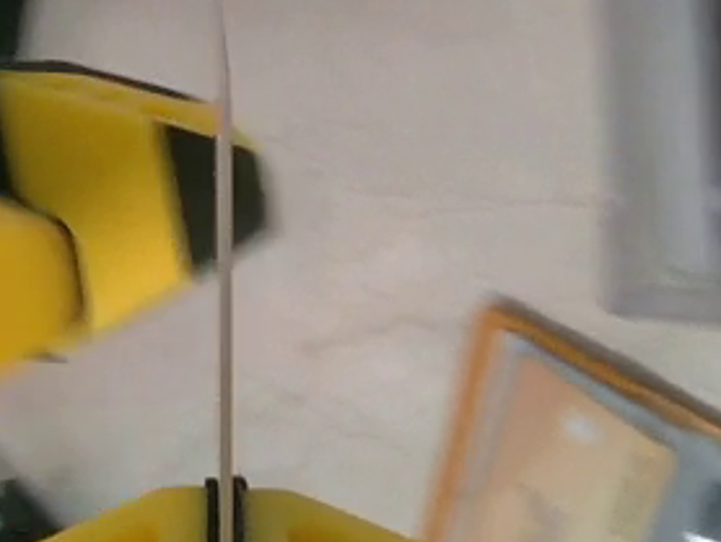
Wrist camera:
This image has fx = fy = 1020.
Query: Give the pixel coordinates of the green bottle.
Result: I don't see any green bottle in this image.
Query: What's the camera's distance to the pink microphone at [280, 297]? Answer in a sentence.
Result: I can't answer that: there isn't a pink microphone in the photo.
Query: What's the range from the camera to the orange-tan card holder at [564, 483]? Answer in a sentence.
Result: Its depth is about 31.4 centimetres.
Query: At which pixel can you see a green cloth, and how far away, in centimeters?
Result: I'd need a view that shows the green cloth, and this one doesn't.
